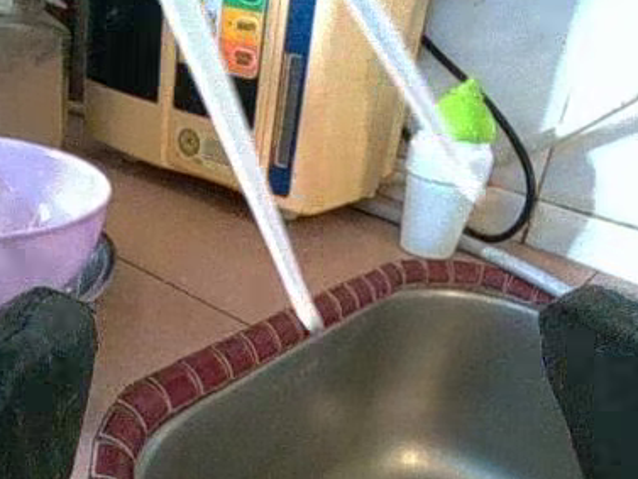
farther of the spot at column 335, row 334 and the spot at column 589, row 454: spot at column 335, row 334
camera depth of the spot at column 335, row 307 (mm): 388
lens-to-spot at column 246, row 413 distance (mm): 325
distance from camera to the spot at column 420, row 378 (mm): 454
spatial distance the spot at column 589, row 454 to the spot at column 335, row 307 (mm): 300
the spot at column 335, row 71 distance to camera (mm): 418
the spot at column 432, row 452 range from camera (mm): 464
